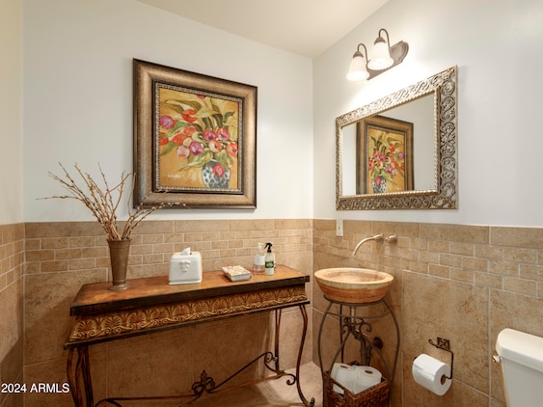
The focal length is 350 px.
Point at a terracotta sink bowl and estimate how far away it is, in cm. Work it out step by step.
Pixel: (353, 284)
Edge pixels: (317, 282), (389, 286)
Size in pixels = sqrt((389 - 317)^2 + (286 - 282)^2) = 72 px
Physical size ≈ 31.8 cm
Distance = focal length * physical size / size in pixels = 350 * 31.8 / 72 = 154.6 cm
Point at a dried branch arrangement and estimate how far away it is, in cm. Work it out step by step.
Pixel: (105, 201)
Edge pixels: (47, 173), (142, 220)
Size in pixels = sqrt((142 - 47)^2 + (220 - 173)^2) = 106 px
Physical size ≈ 49.2 cm
Distance = focal length * physical size / size in pixels = 350 * 49.2 / 106 = 162.5 cm
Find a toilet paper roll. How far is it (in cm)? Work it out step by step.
Pixel: (431, 374)
Edge pixels: (416, 359), (447, 389)
Size in pixels = sqrt((447 - 416)^2 + (389 - 359)^2) = 43 px
Physical size ≈ 17.6 cm
Distance = focal length * physical size / size in pixels = 350 * 17.6 / 43 = 143.3 cm
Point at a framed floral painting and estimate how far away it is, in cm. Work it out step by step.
Pixel: (193, 138)
Edge pixels: (158, 65), (224, 205)
Size in pixels = sqrt((224 - 158)^2 + (205 - 65)^2) = 155 px
Physical size ≈ 83.2 cm
Distance = focal length * physical size / size in pixels = 350 * 83.2 / 155 = 187.9 cm
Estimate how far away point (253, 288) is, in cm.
167.2
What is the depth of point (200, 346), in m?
1.893
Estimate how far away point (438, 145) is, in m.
1.509
